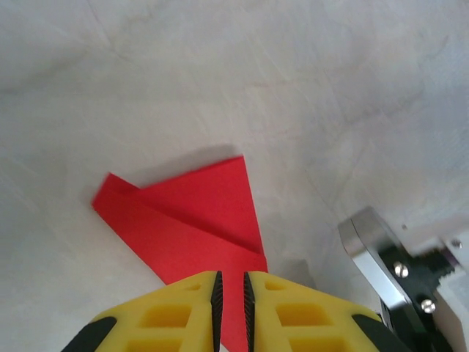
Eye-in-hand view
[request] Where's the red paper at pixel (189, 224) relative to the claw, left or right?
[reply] That's left.
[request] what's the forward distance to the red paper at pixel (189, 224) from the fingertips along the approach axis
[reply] Roughly 5.4 centimetres ahead of the tips.
